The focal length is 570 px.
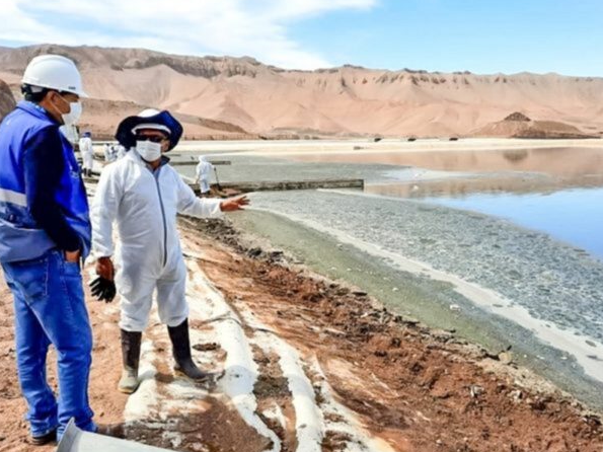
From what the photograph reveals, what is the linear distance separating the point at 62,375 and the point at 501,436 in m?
3.67

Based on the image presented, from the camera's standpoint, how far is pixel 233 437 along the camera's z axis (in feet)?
11.9

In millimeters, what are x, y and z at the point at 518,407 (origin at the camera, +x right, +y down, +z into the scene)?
(2133, 1788, 5549)

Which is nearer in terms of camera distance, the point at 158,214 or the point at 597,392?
the point at 158,214

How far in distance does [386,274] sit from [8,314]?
6.53 meters

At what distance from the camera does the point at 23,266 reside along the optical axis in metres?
3.03

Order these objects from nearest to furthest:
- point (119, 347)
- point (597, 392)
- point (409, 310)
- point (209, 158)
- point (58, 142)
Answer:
point (58, 142)
point (119, 347)
point (597, 392)
point (409, 310)
point (209, 158)

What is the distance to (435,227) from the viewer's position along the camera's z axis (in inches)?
602

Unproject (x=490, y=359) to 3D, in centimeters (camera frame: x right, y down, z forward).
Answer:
(226, 160, 677)

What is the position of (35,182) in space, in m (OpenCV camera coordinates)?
(-1.32, -0.21, 2.85)

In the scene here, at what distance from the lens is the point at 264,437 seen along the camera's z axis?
3658 mm

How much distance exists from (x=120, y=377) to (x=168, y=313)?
0.64 metres

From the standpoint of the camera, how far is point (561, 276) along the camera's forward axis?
10.7m

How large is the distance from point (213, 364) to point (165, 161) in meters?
1.73

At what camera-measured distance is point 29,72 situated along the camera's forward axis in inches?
120

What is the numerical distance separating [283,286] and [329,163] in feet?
107

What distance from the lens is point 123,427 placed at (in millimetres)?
3588

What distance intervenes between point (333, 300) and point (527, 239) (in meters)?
7.28

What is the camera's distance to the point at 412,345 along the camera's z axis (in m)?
6.99

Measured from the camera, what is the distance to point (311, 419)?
3.97 metres

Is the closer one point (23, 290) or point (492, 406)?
point (23, 290)

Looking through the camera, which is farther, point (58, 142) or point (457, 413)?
point (457, 413)

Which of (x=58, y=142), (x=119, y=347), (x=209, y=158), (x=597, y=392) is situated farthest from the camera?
(x=209, y=158)
